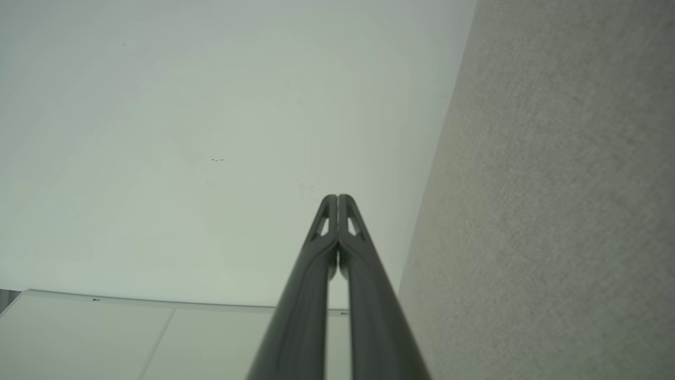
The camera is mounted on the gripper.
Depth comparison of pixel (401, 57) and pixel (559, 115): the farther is pixel (401, 57).
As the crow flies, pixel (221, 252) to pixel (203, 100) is 20.6 inches.
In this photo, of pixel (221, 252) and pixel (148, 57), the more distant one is pixel (221, 252).
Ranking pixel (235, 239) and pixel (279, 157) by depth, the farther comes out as pixel (235, 239).
